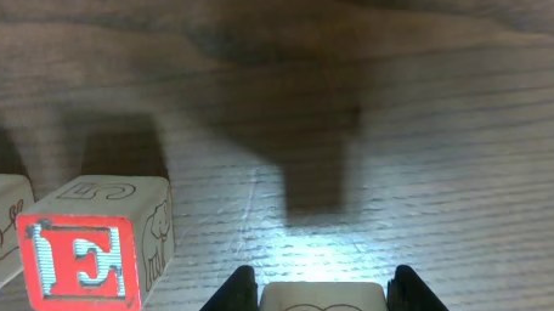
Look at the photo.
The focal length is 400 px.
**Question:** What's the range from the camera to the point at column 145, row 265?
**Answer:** I'd estimate 11.5 centimetres.

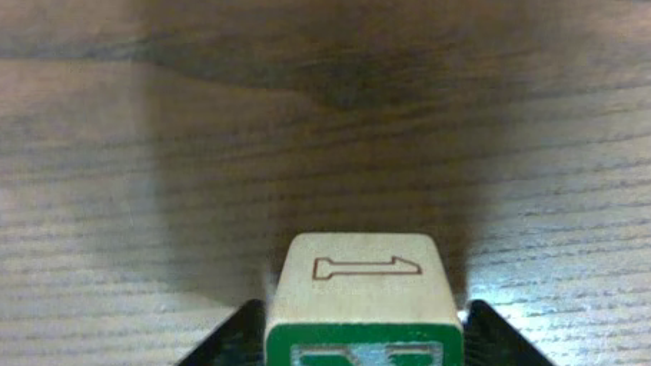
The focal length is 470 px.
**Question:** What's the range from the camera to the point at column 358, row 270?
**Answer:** I'd estimate 8.3 centimetres.

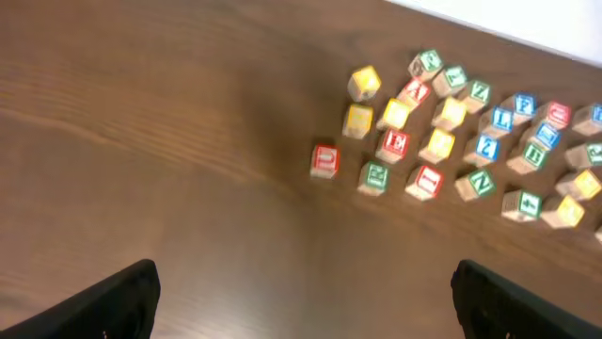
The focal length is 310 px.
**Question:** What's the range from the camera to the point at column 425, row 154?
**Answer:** I'd estimate 41.3 centimetres.

